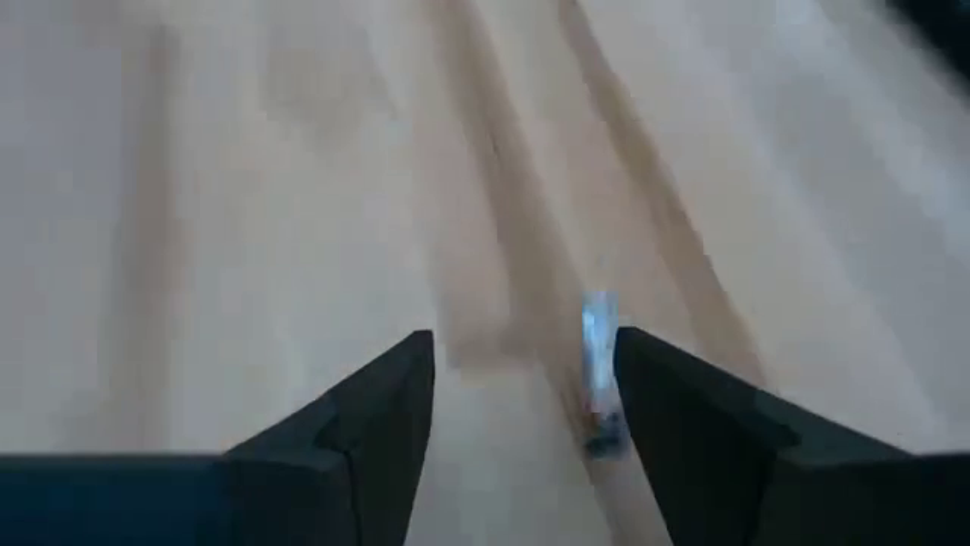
[INFO] shift to point the fingers at the little battery at x=600, y=372: Right: 2.0 cm and down: 1.3 cm
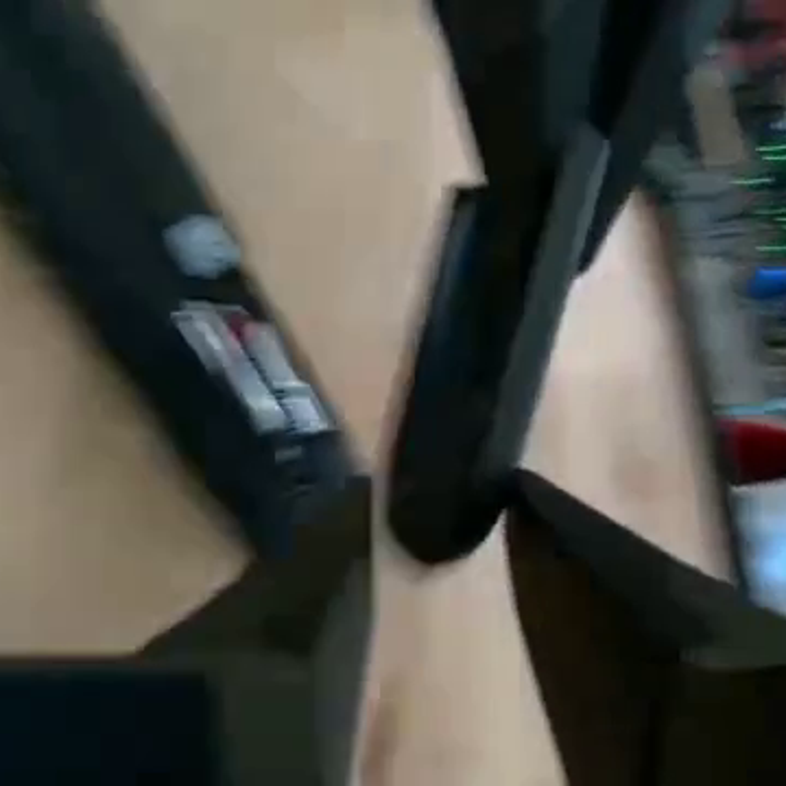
[INFO] shift to point the fingers at the black remote at x=97, y=241: Left: 6.5 cm and up: 3.5 cm
